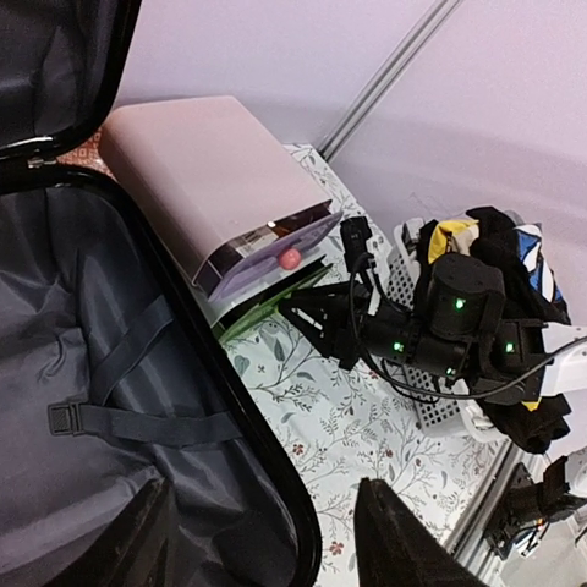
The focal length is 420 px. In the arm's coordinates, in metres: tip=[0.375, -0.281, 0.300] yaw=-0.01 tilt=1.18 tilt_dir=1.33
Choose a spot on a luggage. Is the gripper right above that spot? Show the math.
Luggage: pixel (61, 391)
Where the gripper would land: (100, 535)
Offset right in the picture ≈ -0.054 m
Offset up in the picture ≈ 0.116 m
Picture right, in the arm's axes = (cos(yaw), sin(yaw)) = (cos(-0.01), sin(-0.01)) = (1.000, -0.010)
Picture up, in the arm's axes = (-sin(yaw), cos(yaw)) = (0.010, 1.000)
Move = offset right · picture right + offset up · picture up = -0.054 · (1.000, -0.010) + 0.116 · (0.010, 1.000) = (-0.053, 0.117) m
Goal = tip + move = (0.375, -0.281) + (-0.053, 0.117) = (0.322, -0.164) m
Length of the move = √((-0.053)² + 0.117²) = 0.128 m
Lined up (within 0.02 m)? 0.128 ≥ 0.02, so no
